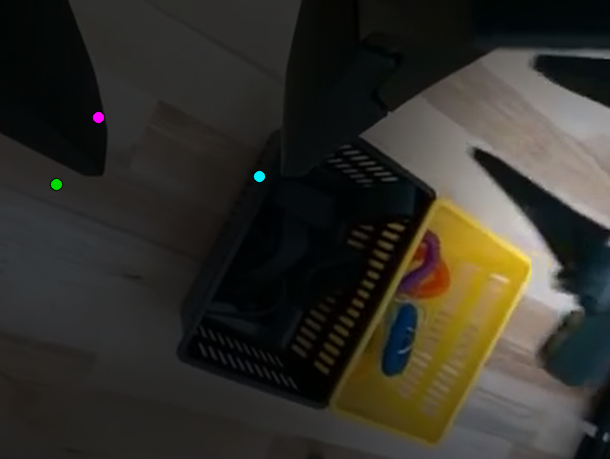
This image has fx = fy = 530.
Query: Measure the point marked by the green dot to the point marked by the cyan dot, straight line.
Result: Roughly 114 millimeters in a straight line.
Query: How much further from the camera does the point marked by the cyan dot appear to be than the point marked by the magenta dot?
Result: Approximately 206 millimeters.
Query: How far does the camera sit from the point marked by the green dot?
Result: Maybe 283 millimeters.
